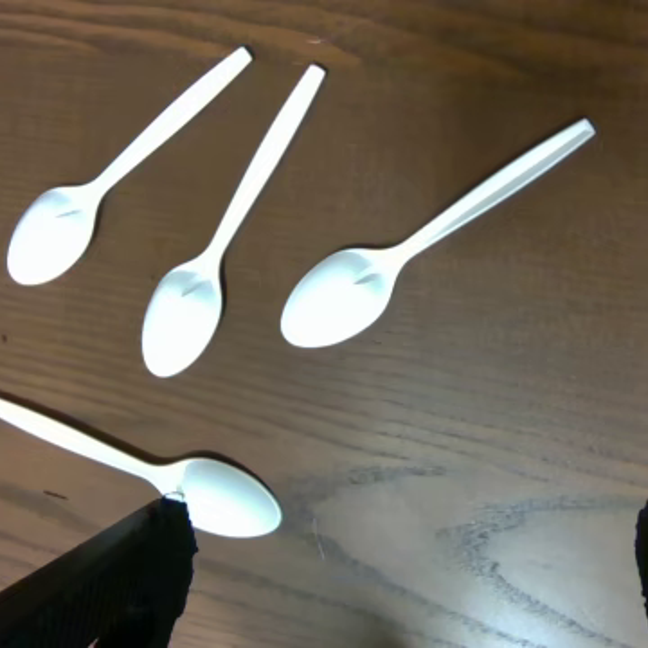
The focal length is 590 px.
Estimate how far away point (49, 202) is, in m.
0.294
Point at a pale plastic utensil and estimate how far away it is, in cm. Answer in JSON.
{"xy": [233, 506], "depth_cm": 29.1}
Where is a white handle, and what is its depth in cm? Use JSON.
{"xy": [220, 74], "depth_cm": 27.7}
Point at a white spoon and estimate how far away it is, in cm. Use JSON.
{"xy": [184, 308], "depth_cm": 28.6}
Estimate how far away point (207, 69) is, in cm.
27.8
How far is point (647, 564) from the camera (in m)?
0.092
